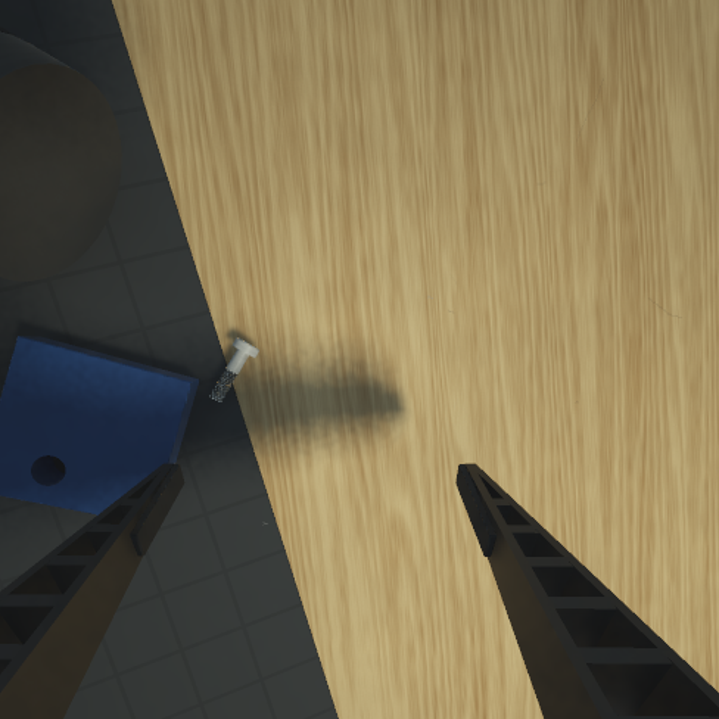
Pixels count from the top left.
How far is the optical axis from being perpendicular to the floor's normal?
about 78°
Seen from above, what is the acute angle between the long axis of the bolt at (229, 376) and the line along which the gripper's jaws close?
about 59°
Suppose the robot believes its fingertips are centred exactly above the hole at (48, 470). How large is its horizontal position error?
about 0.106m
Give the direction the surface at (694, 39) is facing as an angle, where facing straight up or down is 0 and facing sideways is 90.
about 0°
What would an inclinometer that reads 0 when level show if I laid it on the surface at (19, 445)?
about 0°
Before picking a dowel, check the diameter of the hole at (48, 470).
about 0.012m
